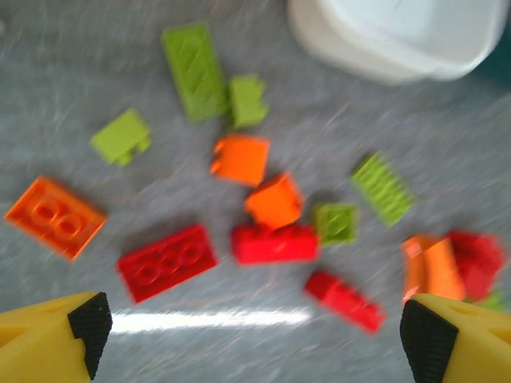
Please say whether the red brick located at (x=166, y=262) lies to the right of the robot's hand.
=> Nope
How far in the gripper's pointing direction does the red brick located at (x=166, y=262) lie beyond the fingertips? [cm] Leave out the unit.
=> 10.8
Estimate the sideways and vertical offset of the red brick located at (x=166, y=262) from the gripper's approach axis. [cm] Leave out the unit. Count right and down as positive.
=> (-6.3, 6.9)
